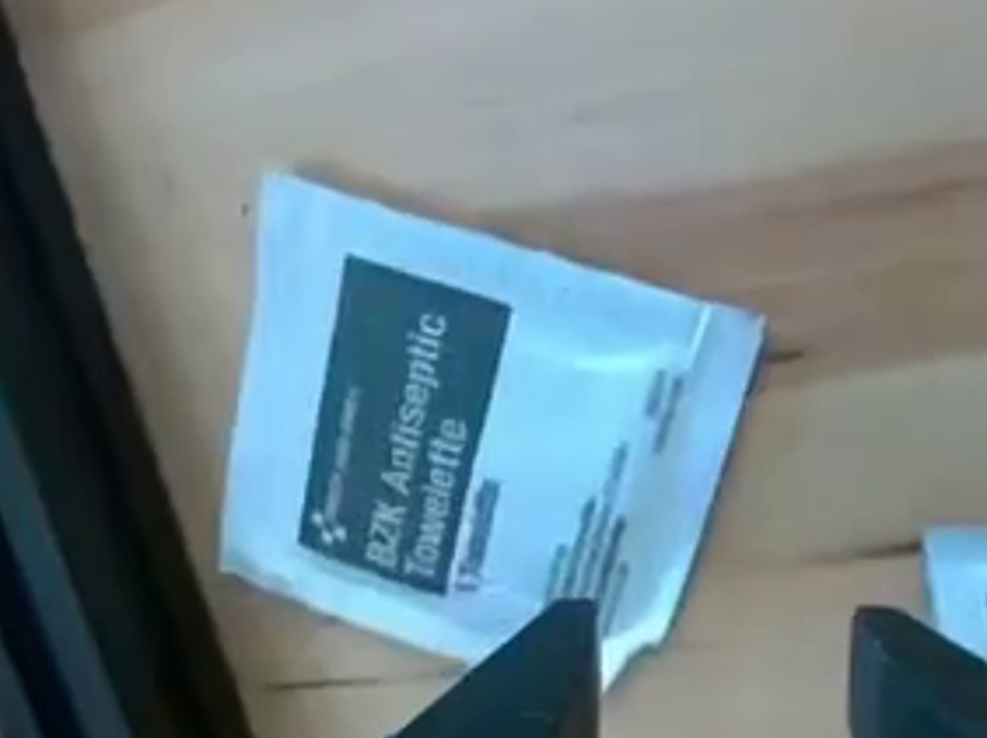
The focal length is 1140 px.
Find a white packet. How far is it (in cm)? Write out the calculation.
Pixel: (495, 393)
Edges: (244, 378), (703, 516)
Size in pixels = √((703 - 244)² + (516 - 378)²) = 479 px
True size ≈ 5.6 cm
Depth = focal length · true size / size in pixels = 1140 · 5.6 / 479 = 13.3 cm
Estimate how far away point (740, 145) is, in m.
0.11
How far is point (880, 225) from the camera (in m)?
0.11
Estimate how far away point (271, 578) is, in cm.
13.9
